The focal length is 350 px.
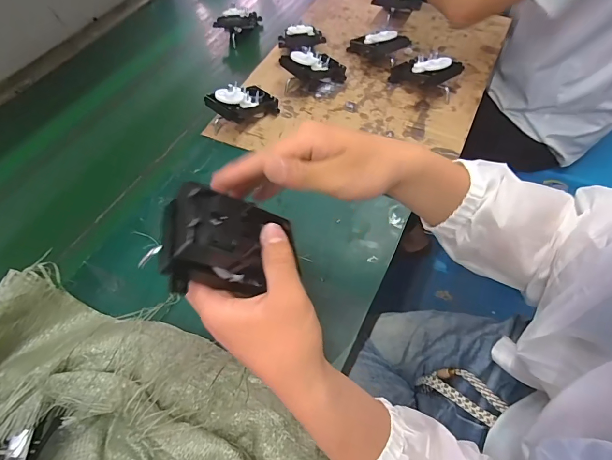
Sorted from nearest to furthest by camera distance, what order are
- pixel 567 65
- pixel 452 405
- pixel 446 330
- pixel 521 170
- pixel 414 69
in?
pixel 452 405 → pixel 446 330 → pixel 414 69 → pixel 567 65 → pixel 521 170

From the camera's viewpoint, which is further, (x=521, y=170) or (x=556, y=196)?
(x=521, y=170)

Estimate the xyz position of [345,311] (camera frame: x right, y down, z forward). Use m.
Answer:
(0.044, 0.091, 0.398)

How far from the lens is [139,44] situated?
0.811 m

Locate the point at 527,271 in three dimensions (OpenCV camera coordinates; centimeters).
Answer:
(23.1, 4.4, 37.0)

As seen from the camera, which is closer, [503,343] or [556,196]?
[556,196]

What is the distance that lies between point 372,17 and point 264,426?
762 millimetres

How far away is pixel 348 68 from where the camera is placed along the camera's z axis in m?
0.633

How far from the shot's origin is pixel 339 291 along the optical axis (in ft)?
1.351

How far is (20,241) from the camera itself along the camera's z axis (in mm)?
485

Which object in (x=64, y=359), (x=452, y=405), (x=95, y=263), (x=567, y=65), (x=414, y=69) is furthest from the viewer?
(x=567, y=65)

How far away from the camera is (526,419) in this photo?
0.378m

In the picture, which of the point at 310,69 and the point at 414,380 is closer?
the point at 414,380

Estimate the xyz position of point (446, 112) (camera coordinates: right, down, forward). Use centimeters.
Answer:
(22.3, -18.6, 56.0)

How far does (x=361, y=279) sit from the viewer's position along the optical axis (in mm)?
419

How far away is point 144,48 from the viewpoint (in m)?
0.813

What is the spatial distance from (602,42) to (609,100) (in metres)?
0.119

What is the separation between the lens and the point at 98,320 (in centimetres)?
40.3

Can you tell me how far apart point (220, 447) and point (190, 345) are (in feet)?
0.338

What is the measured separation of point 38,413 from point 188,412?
0.125 metres

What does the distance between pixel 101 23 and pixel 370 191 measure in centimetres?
86.9

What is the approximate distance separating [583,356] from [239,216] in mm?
353

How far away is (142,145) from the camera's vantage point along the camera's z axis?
583 millimetres
